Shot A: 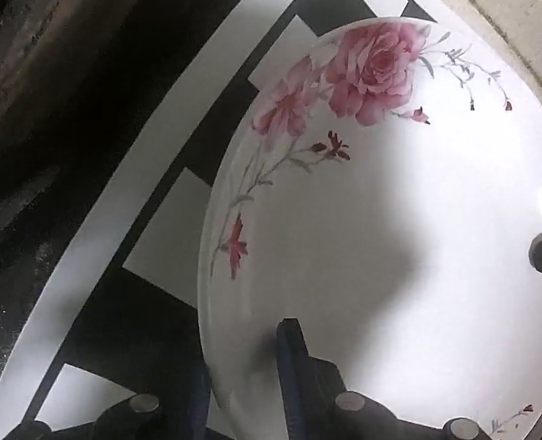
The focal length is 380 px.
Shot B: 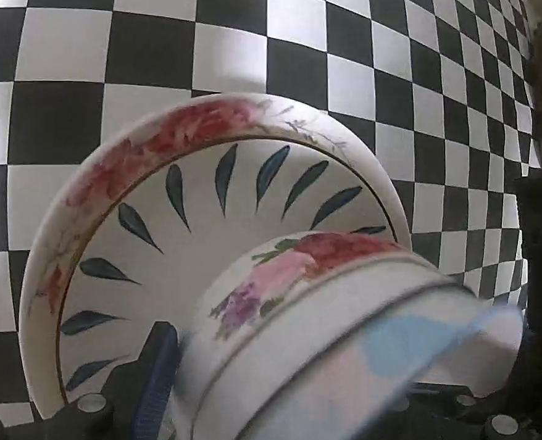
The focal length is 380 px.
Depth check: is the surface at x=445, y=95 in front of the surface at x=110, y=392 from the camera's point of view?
nope
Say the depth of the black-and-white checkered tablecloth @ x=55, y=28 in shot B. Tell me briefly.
It's roughly 5.2 inches from the lens.
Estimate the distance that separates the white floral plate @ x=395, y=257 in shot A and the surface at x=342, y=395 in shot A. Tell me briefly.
Straight line: 3.4 inches.
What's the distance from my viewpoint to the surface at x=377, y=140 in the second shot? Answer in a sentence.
The surface at x=377, y=140 in the second shot sits about 9.7 inches away.
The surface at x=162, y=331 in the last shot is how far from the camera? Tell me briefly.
Estimated at 4.3 inches.
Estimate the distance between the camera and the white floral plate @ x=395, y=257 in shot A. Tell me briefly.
Maybe 6.1 inches.
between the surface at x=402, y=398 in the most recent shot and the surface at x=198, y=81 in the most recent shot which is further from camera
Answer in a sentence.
That would be the surface at x=198, y=81 in the most recent shot.
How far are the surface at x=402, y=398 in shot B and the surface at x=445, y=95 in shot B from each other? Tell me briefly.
Somewhere around 11.5 inches.
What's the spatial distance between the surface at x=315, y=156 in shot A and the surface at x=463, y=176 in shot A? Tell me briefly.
Around 3.2 inches.
